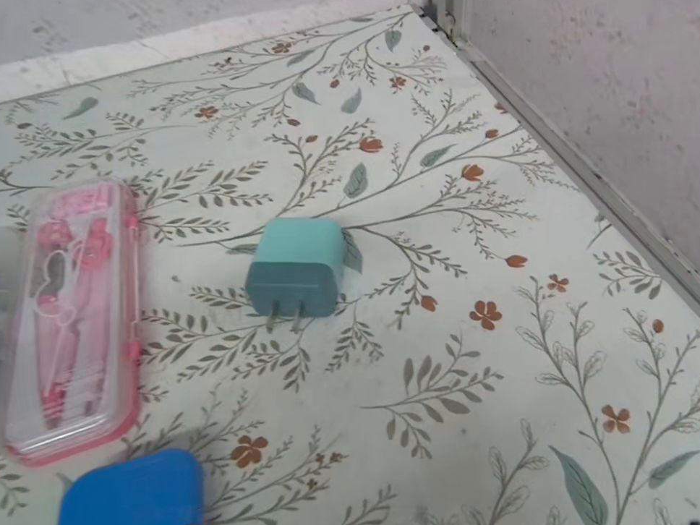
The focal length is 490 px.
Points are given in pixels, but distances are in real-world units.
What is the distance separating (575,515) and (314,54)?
0.38m

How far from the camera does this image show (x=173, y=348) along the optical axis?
266mm

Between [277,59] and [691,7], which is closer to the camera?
[691,7]

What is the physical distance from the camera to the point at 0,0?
43.2cm

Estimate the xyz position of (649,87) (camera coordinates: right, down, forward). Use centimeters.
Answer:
(19.7, -10.8, 29.0)

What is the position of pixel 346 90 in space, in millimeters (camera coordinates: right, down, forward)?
(2, -125, 394)

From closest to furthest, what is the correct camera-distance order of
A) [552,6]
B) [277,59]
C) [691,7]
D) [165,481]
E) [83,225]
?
[165,481]
[691,7]
[83,225]
[552,6]
[277,59]

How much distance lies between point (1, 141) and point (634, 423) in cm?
44.1

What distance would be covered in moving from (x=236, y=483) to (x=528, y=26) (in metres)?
0.38

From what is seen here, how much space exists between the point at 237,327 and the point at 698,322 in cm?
24.2

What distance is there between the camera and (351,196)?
0.32 m

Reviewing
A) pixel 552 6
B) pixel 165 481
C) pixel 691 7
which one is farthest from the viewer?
pixel 552 6

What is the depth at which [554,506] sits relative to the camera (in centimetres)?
18.7

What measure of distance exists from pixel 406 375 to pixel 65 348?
6.47 inches

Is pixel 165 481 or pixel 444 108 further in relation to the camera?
pixel 444 108

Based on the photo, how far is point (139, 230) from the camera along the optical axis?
12.82 inches

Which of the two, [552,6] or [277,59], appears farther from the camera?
[277,59]

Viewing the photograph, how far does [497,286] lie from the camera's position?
0.26 metres

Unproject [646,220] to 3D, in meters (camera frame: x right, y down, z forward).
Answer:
(0.219, -0.029, 0.322)

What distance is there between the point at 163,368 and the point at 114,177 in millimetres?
152

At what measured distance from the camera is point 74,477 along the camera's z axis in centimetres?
23.2

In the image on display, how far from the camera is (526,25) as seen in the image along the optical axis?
400 mm

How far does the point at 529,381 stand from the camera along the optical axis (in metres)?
0.22
